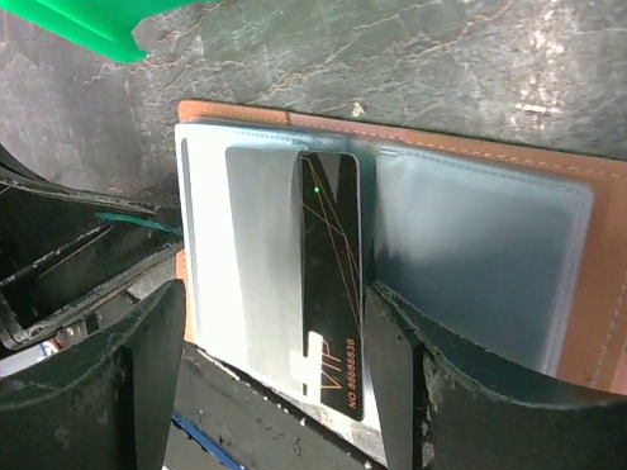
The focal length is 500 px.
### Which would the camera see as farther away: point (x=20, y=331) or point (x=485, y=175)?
Looks like point (x=20, y=331).

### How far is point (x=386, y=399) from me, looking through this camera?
Depth: 12.3 cm.

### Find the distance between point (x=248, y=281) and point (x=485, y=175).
Straight line: 9.0 cm.

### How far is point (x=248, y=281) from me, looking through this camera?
17.7 cm.

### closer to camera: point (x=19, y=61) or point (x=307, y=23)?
Point (x=307, y=23) sits closer.

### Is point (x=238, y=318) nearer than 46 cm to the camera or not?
yep

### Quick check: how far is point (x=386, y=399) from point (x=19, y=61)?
I get 30.6 cm.

